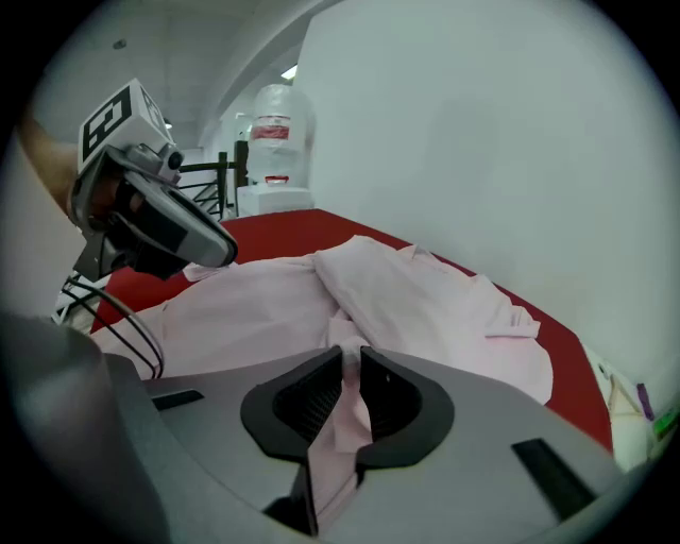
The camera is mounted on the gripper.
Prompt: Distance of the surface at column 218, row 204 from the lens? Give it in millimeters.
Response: Approximately 1659 millimeters.

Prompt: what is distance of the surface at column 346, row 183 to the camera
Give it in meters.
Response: Approximately 0.63 meters.

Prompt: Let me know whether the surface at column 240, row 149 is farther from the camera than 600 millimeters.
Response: Yes.

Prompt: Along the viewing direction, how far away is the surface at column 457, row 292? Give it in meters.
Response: Approximately 0.30 meters.

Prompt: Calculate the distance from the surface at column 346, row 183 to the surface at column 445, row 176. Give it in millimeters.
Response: Approximately 385 millimeters.

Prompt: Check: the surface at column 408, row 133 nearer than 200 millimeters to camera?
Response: No.

